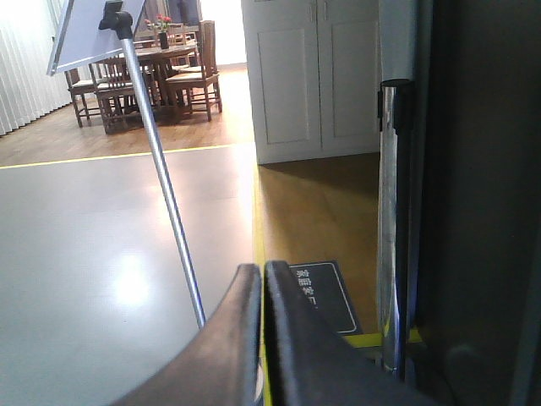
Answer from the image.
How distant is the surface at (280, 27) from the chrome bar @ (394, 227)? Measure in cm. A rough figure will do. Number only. 225
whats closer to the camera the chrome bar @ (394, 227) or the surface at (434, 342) chrome bar @ (394, 227)
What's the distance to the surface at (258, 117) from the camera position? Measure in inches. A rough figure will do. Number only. 123
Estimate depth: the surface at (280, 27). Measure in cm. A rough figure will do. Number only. 286
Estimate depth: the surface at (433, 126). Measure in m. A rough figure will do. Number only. 1.05
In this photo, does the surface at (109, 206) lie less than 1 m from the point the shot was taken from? no
